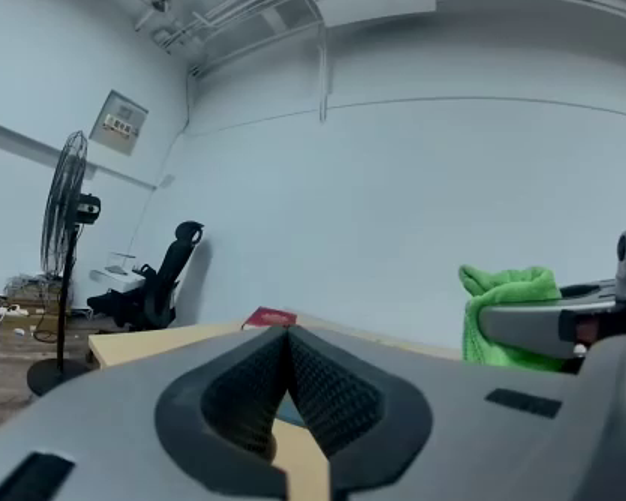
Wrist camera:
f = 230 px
Q: Where along the depth axis is pixel [308, 39], counting from the camera?
a) 3.00 metres
b) 1.57 metres
A: b)
Q: Who is nearer to the camera, pixel [243, 92] or pixel [434, 47]?
a) pixel [243, 92]
b) pixel [434, 47]
A: b)
Q: How far is pixel [189, 233] to pixel [159, 261]?
a) 0.81 metres
b) 1.22 metres
A: a)
Q: Please report the distance between the lens and pixel [189, 233].
a) 1.44 metres
b) 0.85 metres
A: a)
Q: How far away from the viewer does pixel [123, 149] sit?
a) 1.04 metres
b) 1.63 metres
A: b)
Q: Looking at this photo, what's the depth of pixel [356, 282]?
a) 1.24 metres
b) 0.62 metres
c) 0.43 metres
d) 0.87 metres
A: a)
Q: Using depth, how far is pixel [434, 47] from pixel [243, 92]?
a) 1.70 metres
b) 2.96 metres
c) 5.16 metres
A: a)
Q: What's the distance to pixel [159, 261] from the camera position?
a) 3.41 metres
b) 1.92 metres
A: b)
